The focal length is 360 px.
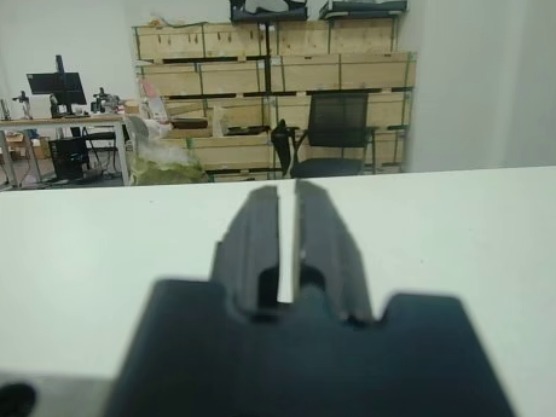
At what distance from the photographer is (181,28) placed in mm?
2647

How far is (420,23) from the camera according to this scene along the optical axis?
2342 mm

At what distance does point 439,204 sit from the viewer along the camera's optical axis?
49.4 centimetres

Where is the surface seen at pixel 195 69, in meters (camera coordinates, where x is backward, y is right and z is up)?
(-2.733, -0.623, 1.046)

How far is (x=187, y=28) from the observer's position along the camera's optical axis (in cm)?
264.3

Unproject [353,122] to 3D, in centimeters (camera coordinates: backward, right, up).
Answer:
(-241.1, 50.8, 57.7)

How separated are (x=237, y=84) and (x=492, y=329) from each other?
2747 millimetres

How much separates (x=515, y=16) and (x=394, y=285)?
2695mm

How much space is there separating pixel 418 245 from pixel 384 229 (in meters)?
0.06

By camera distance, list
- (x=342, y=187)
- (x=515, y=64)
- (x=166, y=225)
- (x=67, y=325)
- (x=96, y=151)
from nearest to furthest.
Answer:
(x=67, y=325) < (x=166, y=225) < (x=342, y=187) < (x=515, y=64) < (x=96, y=151)

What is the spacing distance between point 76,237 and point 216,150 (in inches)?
88.79

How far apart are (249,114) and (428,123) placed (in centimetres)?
131.1

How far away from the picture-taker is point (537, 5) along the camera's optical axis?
7.206ft

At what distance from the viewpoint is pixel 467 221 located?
1.399ft

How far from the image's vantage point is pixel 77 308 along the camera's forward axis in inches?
11.10

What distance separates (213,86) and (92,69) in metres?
2.84

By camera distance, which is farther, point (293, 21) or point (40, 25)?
point (40, 25)

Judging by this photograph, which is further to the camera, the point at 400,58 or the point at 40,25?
the point at 40,25

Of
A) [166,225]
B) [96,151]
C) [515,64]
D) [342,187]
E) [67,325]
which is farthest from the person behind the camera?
[96,151]

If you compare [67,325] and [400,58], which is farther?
[400,58]

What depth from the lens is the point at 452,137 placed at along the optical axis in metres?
2.48

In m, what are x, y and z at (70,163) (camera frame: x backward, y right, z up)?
(-3.753, -2.151, 0.463)

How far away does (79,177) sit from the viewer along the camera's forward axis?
3.81 metres
